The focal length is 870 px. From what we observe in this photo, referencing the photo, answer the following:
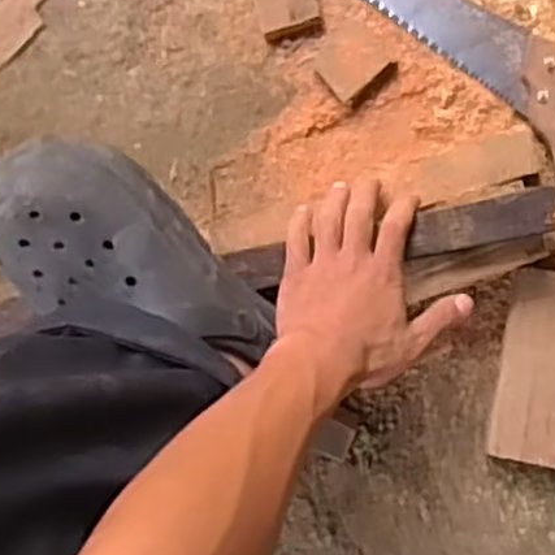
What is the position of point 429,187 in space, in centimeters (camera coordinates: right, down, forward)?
(11.8, -7.0, 65.9)

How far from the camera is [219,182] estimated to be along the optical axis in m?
0.75

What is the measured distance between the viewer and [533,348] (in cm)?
66.1

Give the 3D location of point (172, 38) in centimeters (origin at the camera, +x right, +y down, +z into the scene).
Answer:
(-8.9, -20.8, 75.8)

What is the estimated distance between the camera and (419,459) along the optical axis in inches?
28.07

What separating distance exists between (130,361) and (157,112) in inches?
12.19

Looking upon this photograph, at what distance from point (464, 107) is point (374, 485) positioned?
32.0cm

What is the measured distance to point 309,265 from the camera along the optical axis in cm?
60.6

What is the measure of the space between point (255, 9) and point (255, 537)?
0.49 metres

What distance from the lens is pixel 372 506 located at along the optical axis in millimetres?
716

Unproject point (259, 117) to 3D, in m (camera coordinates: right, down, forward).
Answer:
(-0.014, -0.138, 0.745)

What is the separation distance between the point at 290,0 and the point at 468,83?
0.16 metres

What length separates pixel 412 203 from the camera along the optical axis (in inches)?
23.67

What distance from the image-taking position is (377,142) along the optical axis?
0.72 m

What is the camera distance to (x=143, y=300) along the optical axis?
563 mm

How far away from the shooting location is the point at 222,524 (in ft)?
1.17

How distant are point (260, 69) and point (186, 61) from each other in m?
0.07

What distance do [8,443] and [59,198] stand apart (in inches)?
7.00
